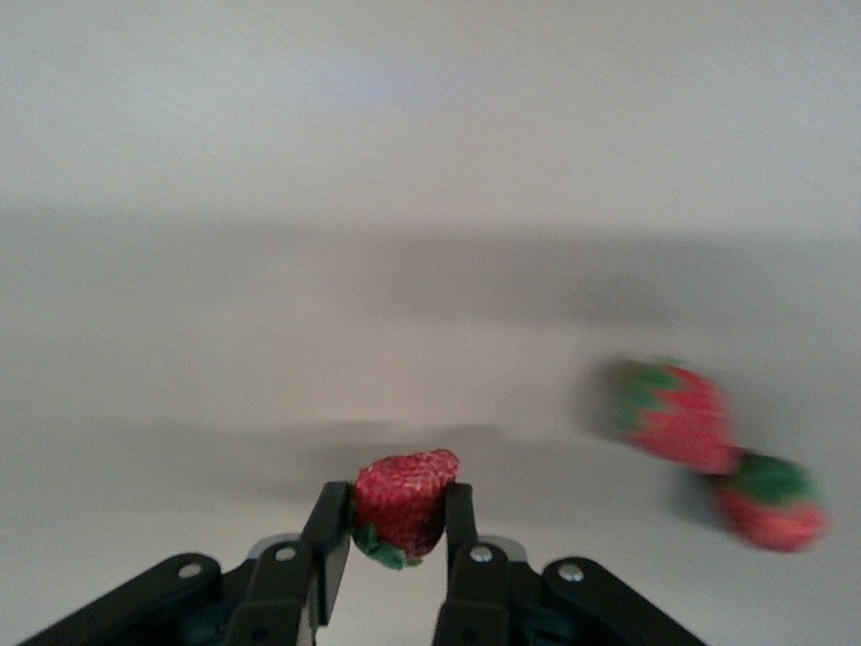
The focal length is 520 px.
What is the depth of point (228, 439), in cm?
19.9
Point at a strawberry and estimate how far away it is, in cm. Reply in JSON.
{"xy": [398, 491], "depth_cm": 14.4}
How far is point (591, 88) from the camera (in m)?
0.165
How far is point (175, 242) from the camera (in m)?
0.179
